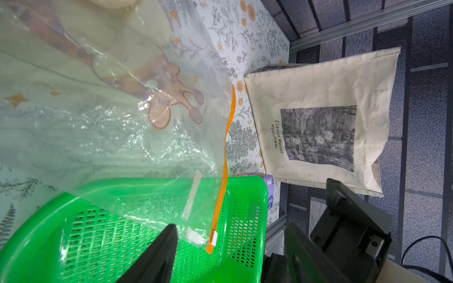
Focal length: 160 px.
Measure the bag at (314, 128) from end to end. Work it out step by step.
Actual size ≈ 33.2 cm
Edges: (308, 186), (322, 62)
Size in the image = √((322 - 308)² + (186 - 62)²) = 125 px
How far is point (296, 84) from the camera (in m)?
0.389
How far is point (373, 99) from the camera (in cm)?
31.3
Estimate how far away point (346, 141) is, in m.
0.348
